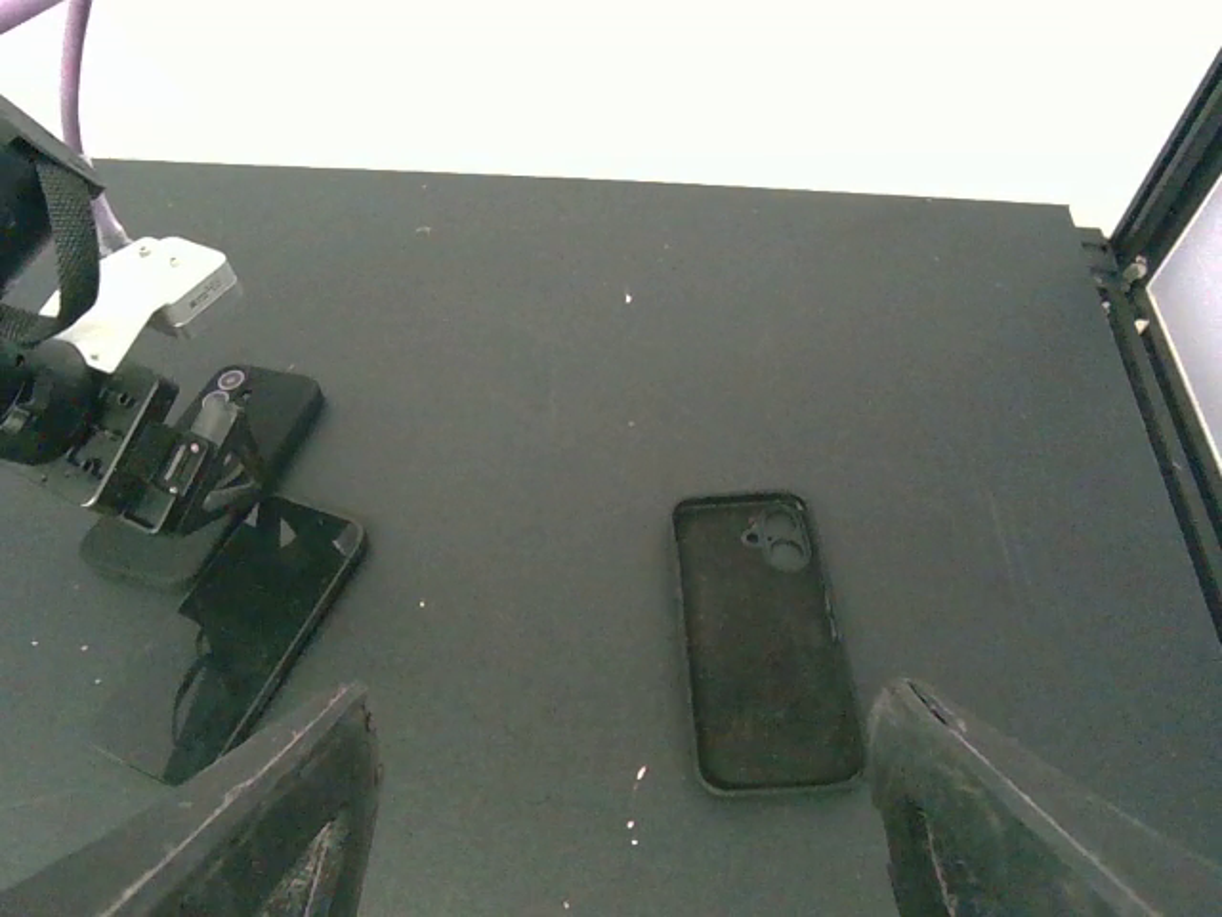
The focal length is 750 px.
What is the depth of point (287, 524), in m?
0.408
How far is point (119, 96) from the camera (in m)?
0.618
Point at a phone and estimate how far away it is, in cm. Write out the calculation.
Position in the image: (770, 679)
Edges: (752, 494), (784, 790)
Apparent size = √((784 − 752)² + (790 − 494)²) = 298 px
Real size ≈ 14.9 cm
Distance = focal length × real size ÷ apparent size = 750 × 14.9 ÷ 298 = 37.5 cm
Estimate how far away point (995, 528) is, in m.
0.386
